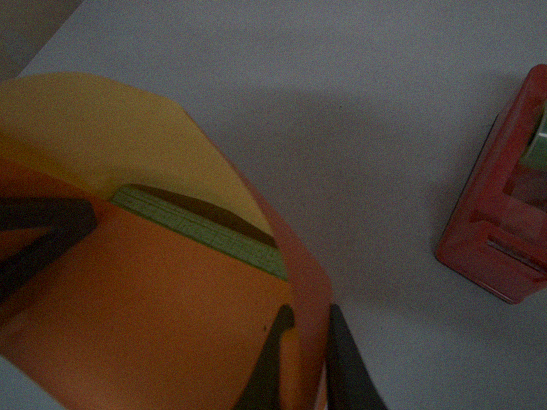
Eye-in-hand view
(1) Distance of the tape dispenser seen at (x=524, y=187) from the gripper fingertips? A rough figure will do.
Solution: ~17 cm
